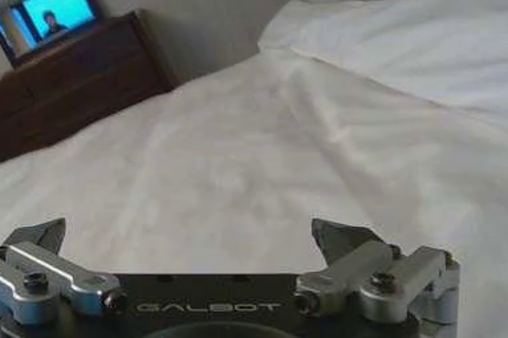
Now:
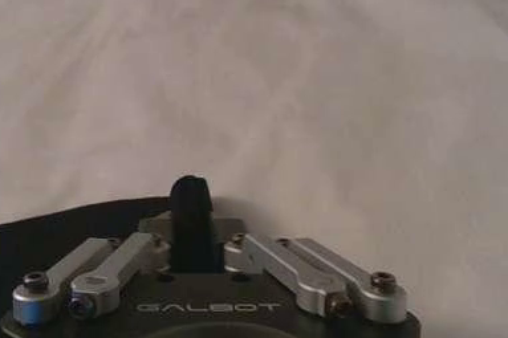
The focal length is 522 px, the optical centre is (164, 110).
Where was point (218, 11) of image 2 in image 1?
[207, 210]
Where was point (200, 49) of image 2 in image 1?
[195, 242]
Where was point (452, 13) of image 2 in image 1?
[351, 212]
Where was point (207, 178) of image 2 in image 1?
out of view
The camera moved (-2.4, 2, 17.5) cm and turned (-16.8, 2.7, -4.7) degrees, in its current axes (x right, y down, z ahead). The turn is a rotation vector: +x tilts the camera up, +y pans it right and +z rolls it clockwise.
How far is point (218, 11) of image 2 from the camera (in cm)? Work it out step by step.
In image 1: (207, 210)
Lens distortion: small
Corrected for the turn = (207, 210) rotated by (16.8, -2.7, 4.7) degrees = (180, 58)
Parallax in y = 58 - 11 = 47 px
Pixels from centre = 58 - 110 = -52 px
Depth = (focal length * move down - pixels from centre * move ahead) / parallax = (522 * 2 - (-52) * 17.5) / 47 = (1044 - (-910)) / 47 = 1954 / 47 = 41.6 cm
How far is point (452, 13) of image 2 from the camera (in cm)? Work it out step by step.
In image 1: (351, 212)
Lens distortion: small
Corrected for the turn = (351, 212) rotated by (16.8, -2.7, 4.7) degrees = (318, 71)
Parallax in x = 318 - 452 = -134 px
Pixels from centre = 318 - 164 = 154 px
Depth = (focal length * move right - pixels from centre * move ahead) / parallax = (522 * (-2.4) - 154 * 17.5) / (-134) = (-1252.8 - 2695) / (-134) = -3947.8 / (-134) = 29.5 cm
